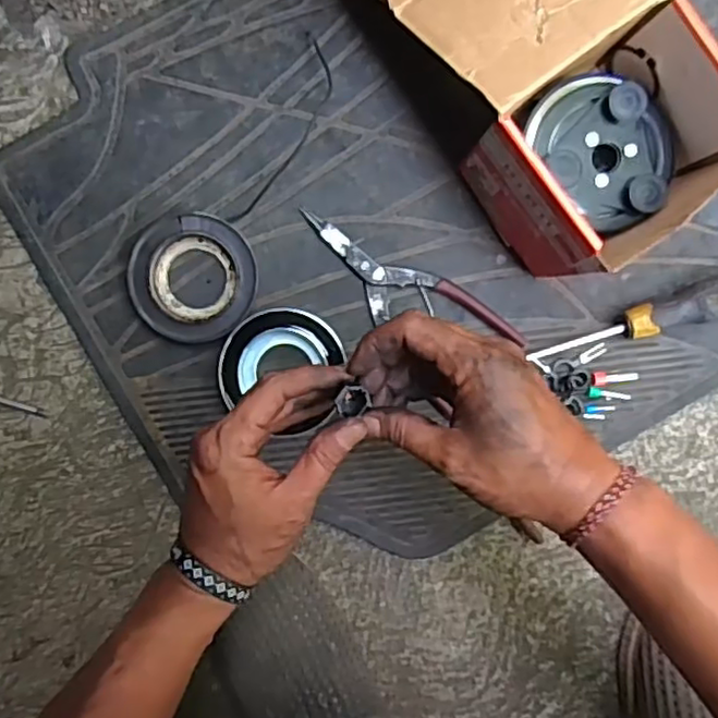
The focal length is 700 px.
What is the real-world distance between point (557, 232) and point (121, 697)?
380mm

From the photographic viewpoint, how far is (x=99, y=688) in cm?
35.2

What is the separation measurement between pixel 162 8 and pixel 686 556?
50.2cm

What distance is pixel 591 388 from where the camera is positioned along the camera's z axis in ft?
1.82

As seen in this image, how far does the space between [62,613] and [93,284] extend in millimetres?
265

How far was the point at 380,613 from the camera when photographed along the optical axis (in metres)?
0.55

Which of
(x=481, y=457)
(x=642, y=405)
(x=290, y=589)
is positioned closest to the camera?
(x=481, y=457)

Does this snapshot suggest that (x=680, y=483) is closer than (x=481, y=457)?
No

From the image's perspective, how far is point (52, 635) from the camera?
1.778 feet

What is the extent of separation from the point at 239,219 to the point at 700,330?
1.228 feet

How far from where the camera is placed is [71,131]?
0.52m

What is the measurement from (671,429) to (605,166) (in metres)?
0.22

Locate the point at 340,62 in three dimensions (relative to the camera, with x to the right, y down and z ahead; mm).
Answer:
(-15, -224, 527)

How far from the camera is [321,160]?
53.5 centimetres

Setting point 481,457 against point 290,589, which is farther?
point 290,589

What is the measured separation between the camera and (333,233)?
53.4cm

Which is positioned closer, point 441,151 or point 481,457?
point 481,457

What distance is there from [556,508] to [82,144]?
1.394ft

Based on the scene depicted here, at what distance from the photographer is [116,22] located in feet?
1.71

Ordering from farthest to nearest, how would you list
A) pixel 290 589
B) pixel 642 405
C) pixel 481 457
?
pixel 642 405 → pixel 290 589 → pixel 481 457

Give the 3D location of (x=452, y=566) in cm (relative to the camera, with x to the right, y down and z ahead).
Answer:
(7.2, 16.3, 55.5)

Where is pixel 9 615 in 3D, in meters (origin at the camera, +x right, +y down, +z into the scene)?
(-0.280, 0.205, 0.537)

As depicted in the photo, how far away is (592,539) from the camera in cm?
34.7
